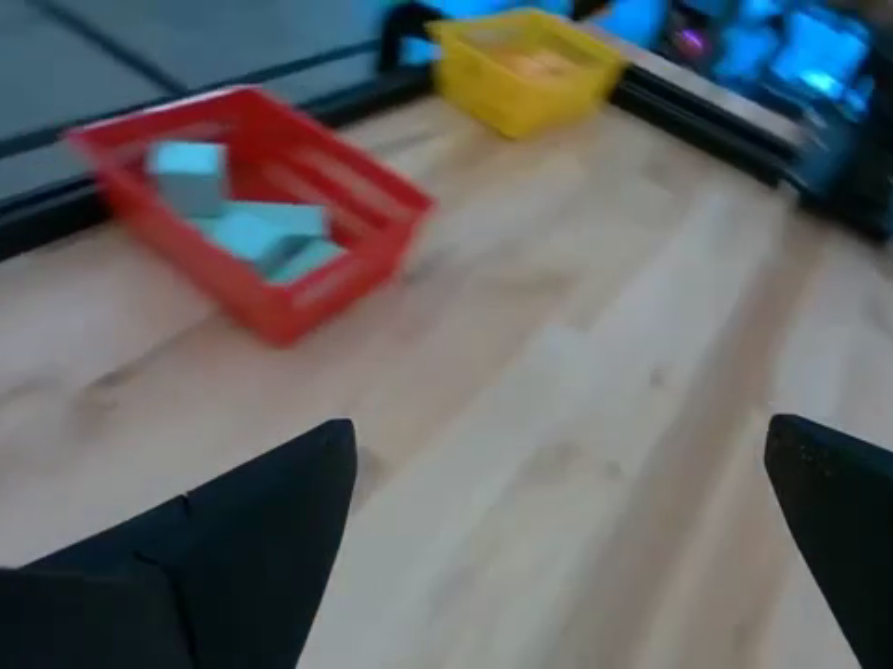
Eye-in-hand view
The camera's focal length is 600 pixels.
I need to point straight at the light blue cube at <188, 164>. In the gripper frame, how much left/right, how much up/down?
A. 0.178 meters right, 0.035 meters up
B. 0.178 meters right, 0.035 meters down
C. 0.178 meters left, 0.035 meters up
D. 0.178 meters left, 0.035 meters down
C.

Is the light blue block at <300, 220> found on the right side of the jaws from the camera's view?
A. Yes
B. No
B.

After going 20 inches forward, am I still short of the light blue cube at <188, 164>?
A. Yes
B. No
B.

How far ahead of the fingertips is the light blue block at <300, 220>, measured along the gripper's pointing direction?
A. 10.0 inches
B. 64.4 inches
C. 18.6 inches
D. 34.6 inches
A.

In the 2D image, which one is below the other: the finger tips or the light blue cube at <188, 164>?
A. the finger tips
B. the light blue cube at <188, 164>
A.

